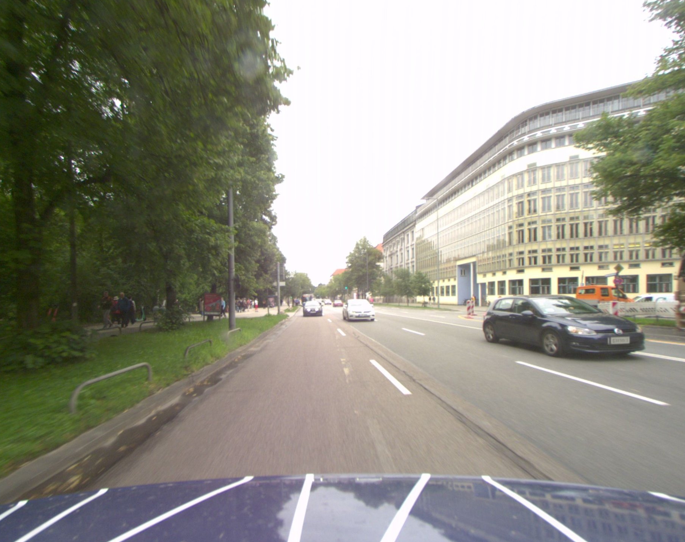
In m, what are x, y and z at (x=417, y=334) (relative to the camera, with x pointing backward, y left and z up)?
(-15.50, -3.28, -2.85)

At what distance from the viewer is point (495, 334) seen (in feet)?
34.1

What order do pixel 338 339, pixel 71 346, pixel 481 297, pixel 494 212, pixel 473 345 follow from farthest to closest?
pixel 481 297 > pixel 494 212 > pixel 338 339 > pixel 473 345 > pixel 71 346

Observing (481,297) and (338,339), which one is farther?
(481,297)

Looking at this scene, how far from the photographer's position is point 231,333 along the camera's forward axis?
12.2 meters

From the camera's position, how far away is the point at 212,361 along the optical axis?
8.11 m

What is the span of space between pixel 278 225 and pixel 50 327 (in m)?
14.5

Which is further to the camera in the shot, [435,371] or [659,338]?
[659,338]

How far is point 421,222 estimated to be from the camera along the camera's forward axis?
8159cm

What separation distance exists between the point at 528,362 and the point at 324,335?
8.96m

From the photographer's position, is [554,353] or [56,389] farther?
[554,353]

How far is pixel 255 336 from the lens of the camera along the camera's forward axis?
43.1ft

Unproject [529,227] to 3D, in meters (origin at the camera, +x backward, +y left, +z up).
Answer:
(-44.15, -22.05, 4.92)

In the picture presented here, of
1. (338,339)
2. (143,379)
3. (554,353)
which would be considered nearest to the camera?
(143,379)

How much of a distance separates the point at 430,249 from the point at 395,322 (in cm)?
5330

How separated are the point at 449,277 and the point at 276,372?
200 feet

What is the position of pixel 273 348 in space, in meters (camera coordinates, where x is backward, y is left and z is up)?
(-11.47, 2.42, -2.68)

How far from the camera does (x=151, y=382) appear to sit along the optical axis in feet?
19.0

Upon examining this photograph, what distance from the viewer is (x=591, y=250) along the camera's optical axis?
134ft

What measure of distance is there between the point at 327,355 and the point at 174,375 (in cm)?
473

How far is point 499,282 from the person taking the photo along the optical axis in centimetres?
4861

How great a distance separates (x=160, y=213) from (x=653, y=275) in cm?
4827

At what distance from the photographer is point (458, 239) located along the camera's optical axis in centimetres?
6078
